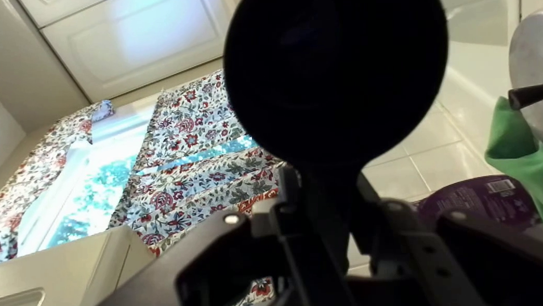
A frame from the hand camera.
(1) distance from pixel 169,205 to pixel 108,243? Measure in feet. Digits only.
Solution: 1.9
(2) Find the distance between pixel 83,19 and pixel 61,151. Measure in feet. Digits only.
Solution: 2.9
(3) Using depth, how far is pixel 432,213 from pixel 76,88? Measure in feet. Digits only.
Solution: 7.5
